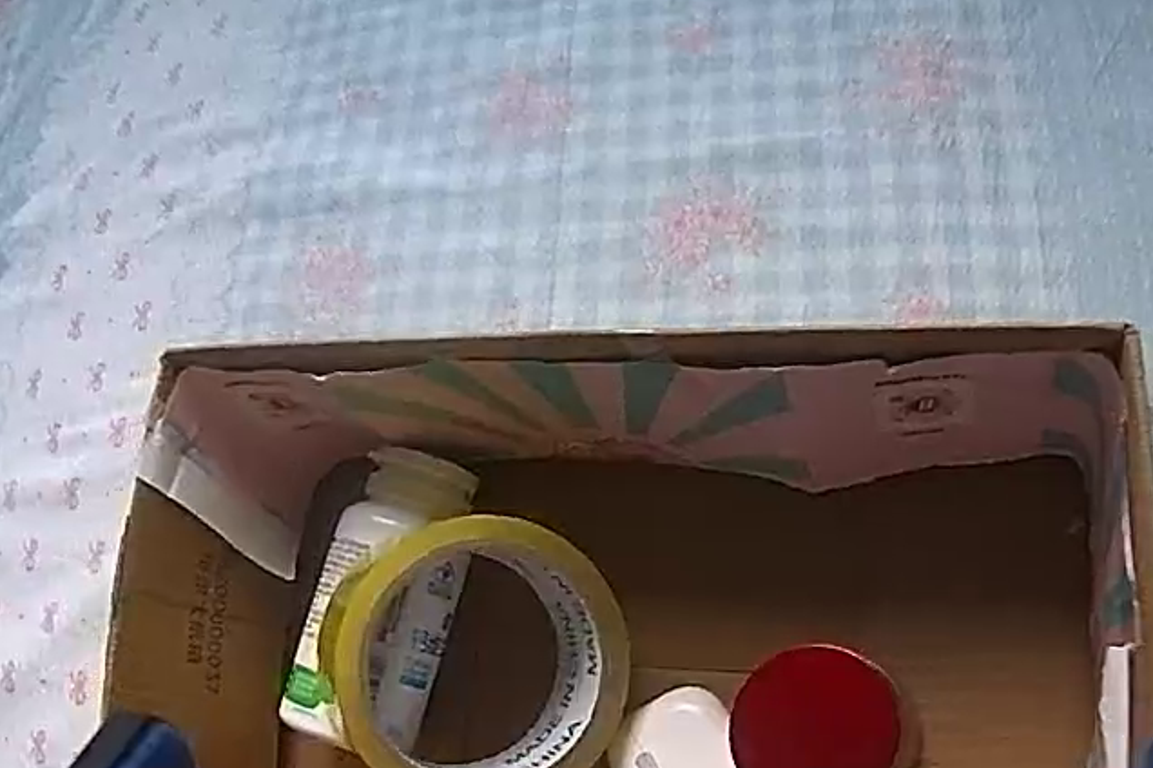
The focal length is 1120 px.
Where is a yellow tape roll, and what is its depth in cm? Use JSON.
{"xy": [573, 729], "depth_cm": 34.9}
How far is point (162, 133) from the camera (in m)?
0.541
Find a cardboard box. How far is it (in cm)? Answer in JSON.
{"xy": [927, 500], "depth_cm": 36.7}
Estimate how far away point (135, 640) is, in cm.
33.5
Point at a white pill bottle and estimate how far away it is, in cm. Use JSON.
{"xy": [412, 491], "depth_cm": 37.9}
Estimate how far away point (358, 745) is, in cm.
31.3
